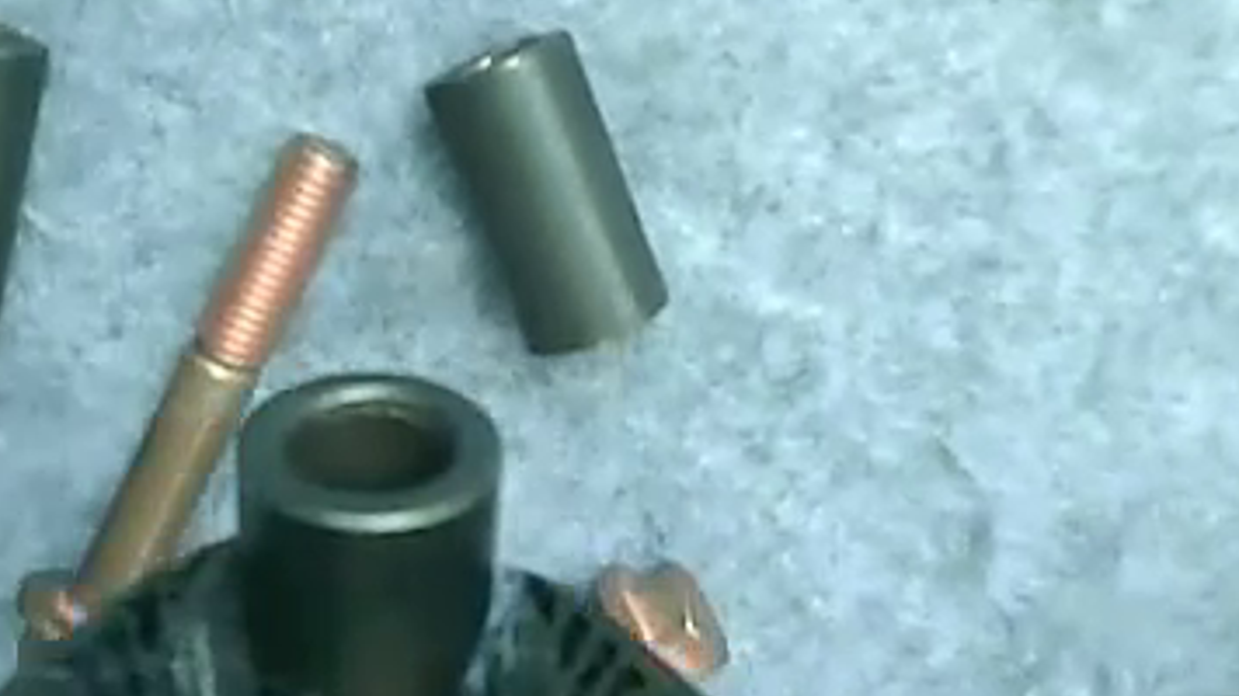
**Question:** What is the true length of the loose sleeve, not its size in pixels? A rough figure will do.
**Answer:** 3cm

**Question:** Exceeds 4cm in width: the loose sleeve?
**Answer:** no

**Question:** From the camera, how far is the threaded bolt? A rough figure will do.
**Answer:** 19cm

